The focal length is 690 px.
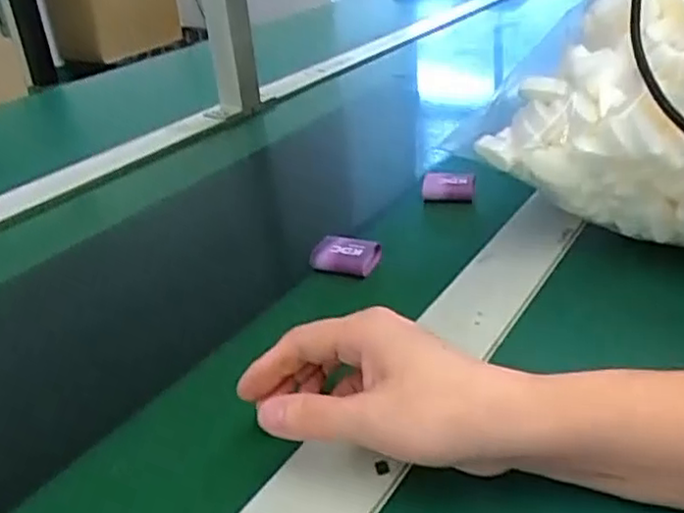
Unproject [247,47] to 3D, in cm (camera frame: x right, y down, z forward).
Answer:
(-11.1, -24.7, 81.7)

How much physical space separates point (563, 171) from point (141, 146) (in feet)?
1.566

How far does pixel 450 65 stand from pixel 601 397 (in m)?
1.391

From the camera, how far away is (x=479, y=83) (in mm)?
1657

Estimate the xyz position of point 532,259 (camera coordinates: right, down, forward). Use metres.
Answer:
(0.131, 0.002, 0.475)

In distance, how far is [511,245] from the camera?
487mm

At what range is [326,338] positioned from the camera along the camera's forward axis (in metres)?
0.314

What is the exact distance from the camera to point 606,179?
0.428m

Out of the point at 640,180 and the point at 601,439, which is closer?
the point at 601,439

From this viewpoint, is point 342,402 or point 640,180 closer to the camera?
point 342,402

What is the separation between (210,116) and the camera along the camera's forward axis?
0.841 m

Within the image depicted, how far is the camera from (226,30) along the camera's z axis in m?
0.818

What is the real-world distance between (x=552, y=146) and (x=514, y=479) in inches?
8.49

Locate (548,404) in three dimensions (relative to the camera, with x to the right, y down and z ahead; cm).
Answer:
(8.3, 6.0, 27.9)

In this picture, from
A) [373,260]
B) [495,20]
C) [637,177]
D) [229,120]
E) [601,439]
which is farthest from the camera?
[495,20]

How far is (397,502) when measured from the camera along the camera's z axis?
0.962 feet

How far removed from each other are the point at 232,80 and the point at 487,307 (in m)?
0.539

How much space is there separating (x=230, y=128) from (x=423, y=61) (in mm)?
863

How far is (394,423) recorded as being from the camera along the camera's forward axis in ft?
0.920

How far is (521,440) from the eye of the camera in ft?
0.910

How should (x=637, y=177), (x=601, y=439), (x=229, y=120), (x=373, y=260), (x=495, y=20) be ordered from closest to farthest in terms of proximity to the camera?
(x=601, y=439), (x=637, y=177), (x=373, y=260), (x=229, y=120), (x=495, y=20)

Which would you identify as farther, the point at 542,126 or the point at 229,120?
the point at 229,120

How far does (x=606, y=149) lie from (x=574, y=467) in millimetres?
212
